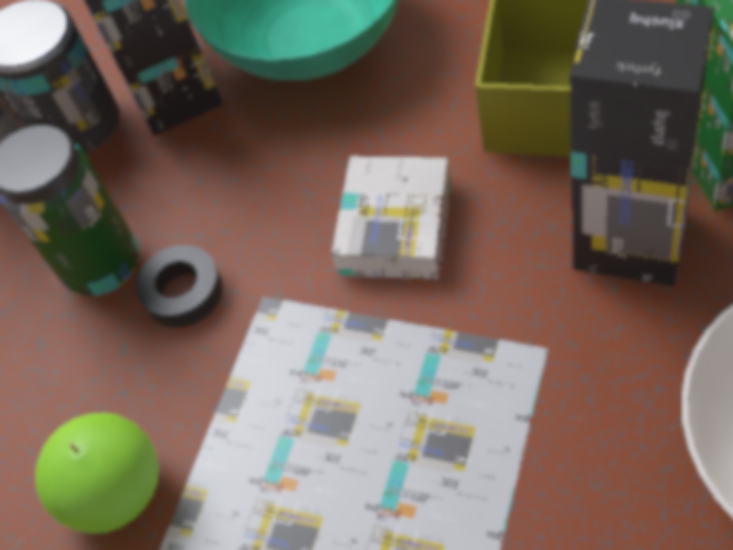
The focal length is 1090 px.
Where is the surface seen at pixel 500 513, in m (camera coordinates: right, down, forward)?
(0.084, 0.149, 0.681)

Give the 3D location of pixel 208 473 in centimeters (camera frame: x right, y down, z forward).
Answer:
(-10.3, 13.0, 73.0)

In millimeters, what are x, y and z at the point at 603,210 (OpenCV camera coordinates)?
(153, -41, 693)

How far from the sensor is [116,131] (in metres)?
0.91

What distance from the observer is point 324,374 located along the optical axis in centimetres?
75.4

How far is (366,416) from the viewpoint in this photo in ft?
2.40

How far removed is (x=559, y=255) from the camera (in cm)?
77.3

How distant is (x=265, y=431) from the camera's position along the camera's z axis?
739 mm

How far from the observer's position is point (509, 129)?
0.80 meters

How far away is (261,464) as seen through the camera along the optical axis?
0.73m

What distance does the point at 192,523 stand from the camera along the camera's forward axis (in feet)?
2.34

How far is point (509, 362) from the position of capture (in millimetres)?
735
